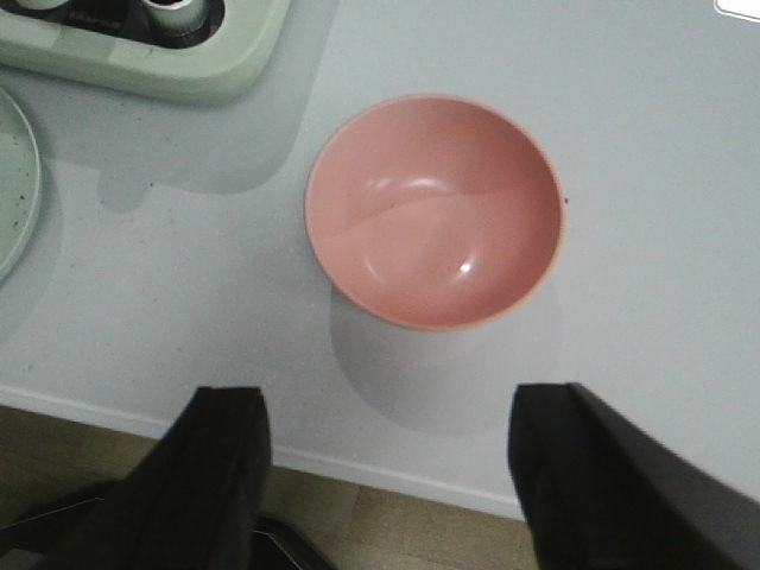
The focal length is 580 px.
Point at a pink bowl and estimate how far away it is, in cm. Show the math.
Pixel: (436, 210)
Opposite edges: (323, 267), (544, 156)
Size in the image = sqrt((544 - 323)**2 + (267 - 156)**2) = 247 px
Real size ~ 13.9 cm
Depth = focal length * real size / size in the image = 580 * 13.9 / 247 = 32.6 cm
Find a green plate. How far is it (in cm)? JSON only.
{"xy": [19, 157], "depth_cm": 35.8}
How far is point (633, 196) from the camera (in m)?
0.379
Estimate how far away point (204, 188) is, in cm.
36.8
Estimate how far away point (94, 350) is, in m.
0.331
